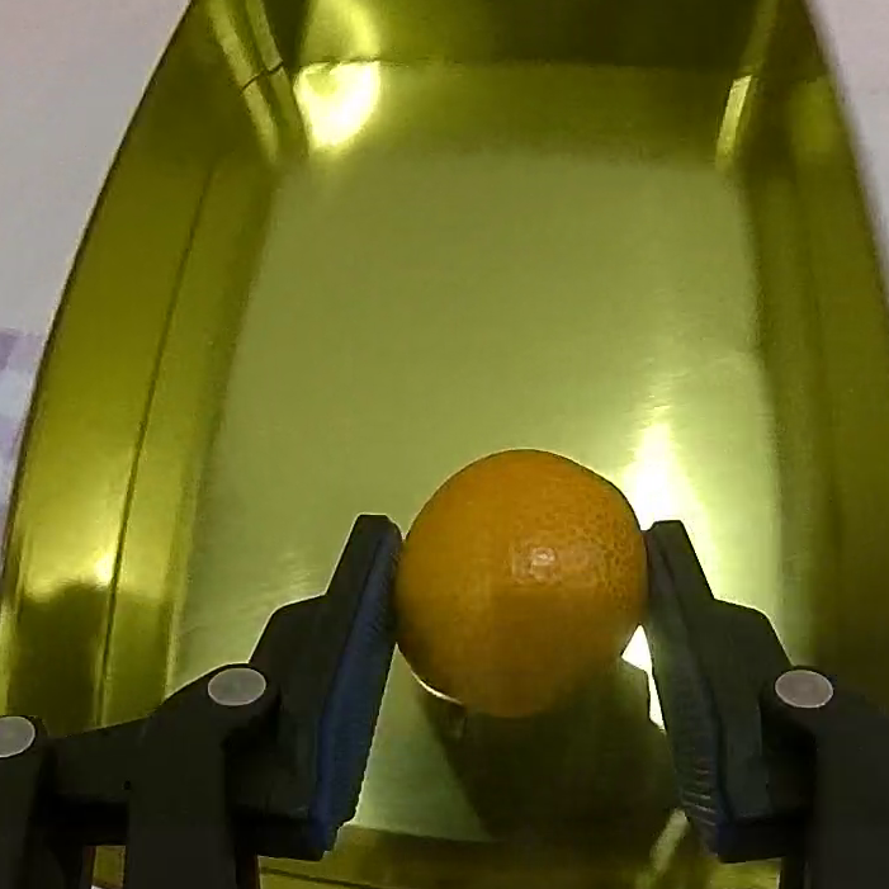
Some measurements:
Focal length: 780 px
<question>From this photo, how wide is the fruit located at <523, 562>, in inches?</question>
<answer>1.4 inches</answer>
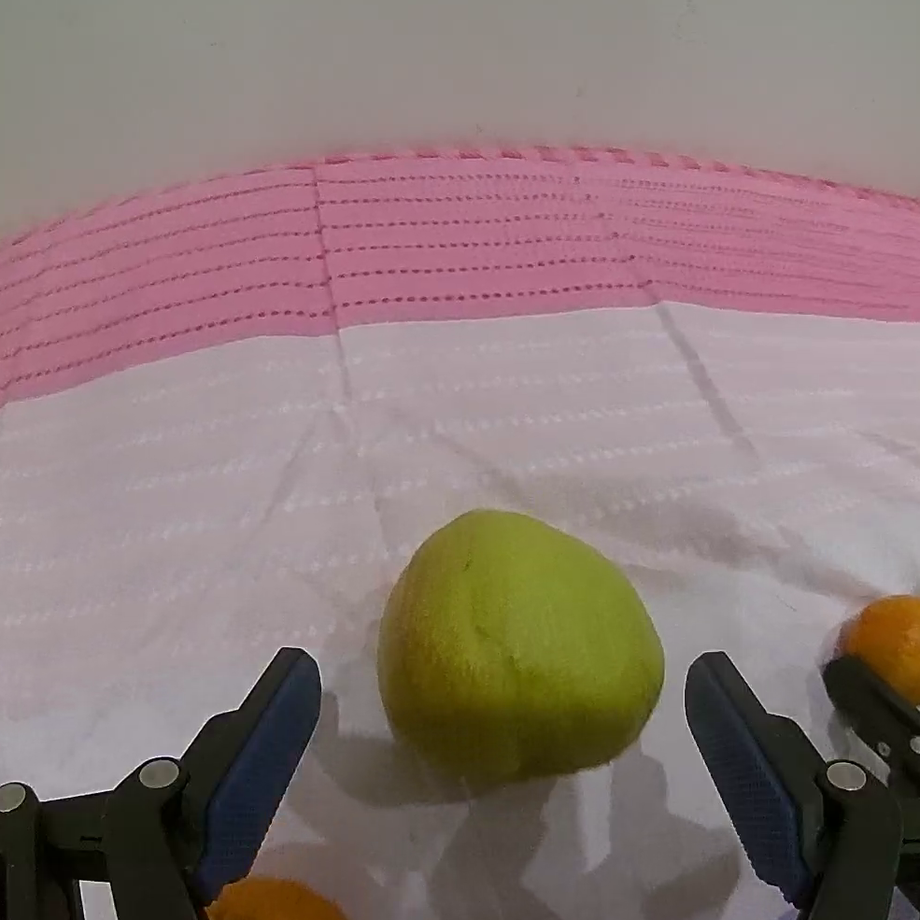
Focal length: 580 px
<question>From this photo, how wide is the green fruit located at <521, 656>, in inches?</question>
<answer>2.4 inches</answer>
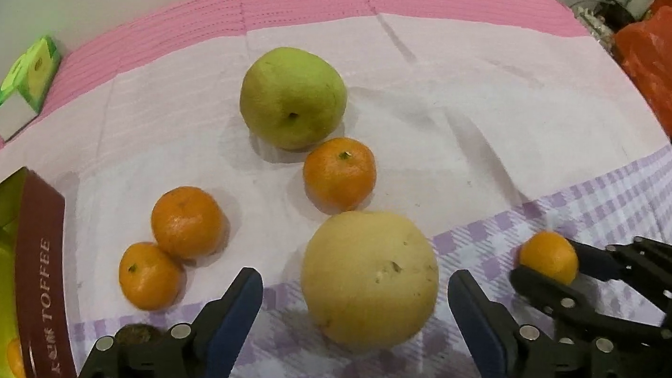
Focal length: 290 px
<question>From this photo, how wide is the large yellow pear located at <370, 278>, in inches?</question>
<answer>2.3 inches</answer>
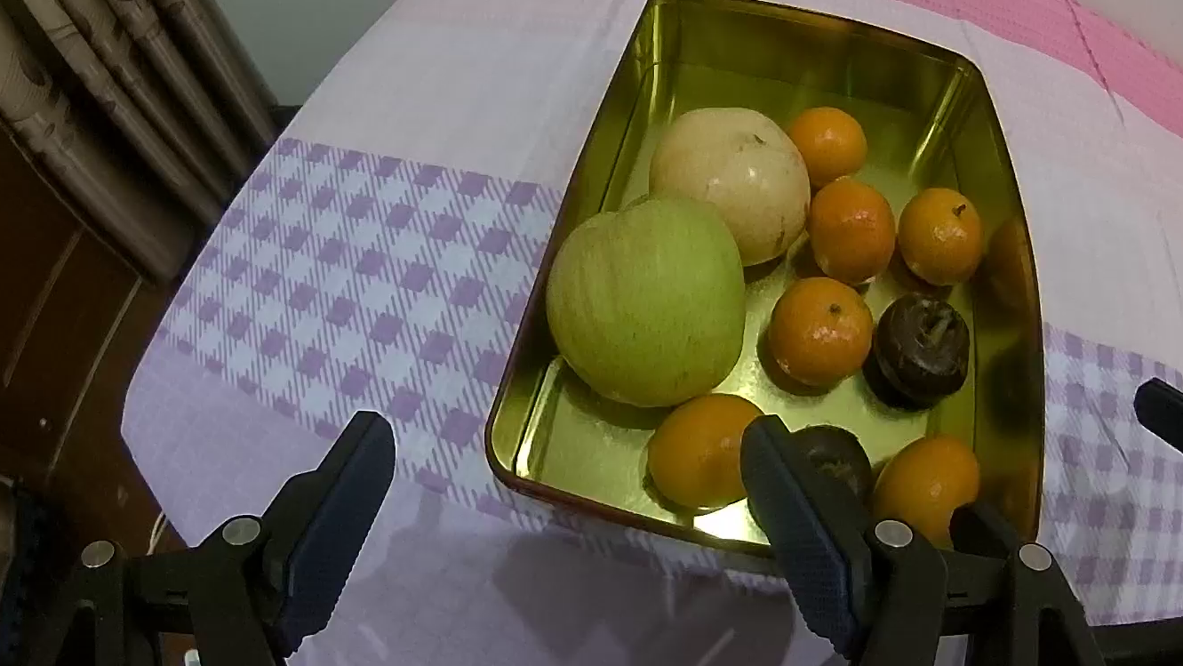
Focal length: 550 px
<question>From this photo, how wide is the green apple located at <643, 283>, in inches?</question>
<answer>2.3 inches</answer>
